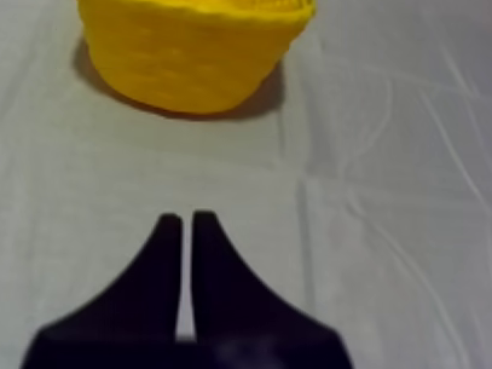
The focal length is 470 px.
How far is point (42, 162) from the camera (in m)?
0.318
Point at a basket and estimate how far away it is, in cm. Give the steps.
Position in the image: (196, 59)
Opposite edges: (79, 14), (314, 14)
Apparent size = 314 - 79 = 235 px
True size ≈ 16.9 cm
Distance = focal length × true size / apparent size = 470 × 16.9 / 235 = 33.8 cm
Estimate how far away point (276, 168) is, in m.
0.358
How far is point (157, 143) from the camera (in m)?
0.351
